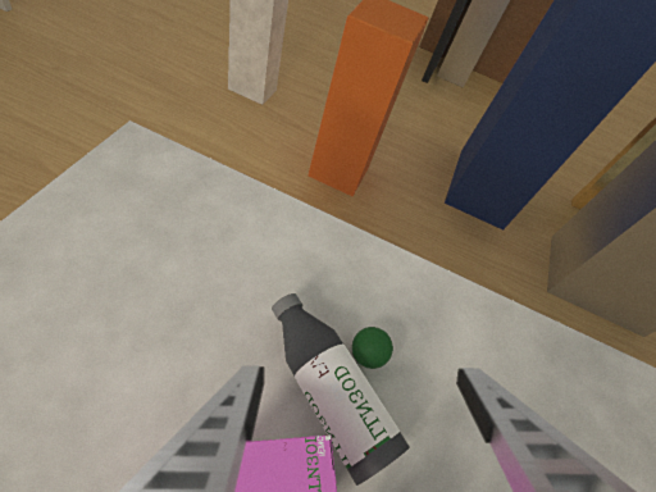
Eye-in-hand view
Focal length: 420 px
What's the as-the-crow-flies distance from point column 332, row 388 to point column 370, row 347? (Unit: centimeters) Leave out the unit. 7
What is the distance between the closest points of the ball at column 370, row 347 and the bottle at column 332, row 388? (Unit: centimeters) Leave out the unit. 1
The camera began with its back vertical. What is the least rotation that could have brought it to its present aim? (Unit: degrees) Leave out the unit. 52
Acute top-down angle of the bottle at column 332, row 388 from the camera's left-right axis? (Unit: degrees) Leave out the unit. 57
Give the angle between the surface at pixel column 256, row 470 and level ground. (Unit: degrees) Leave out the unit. 0
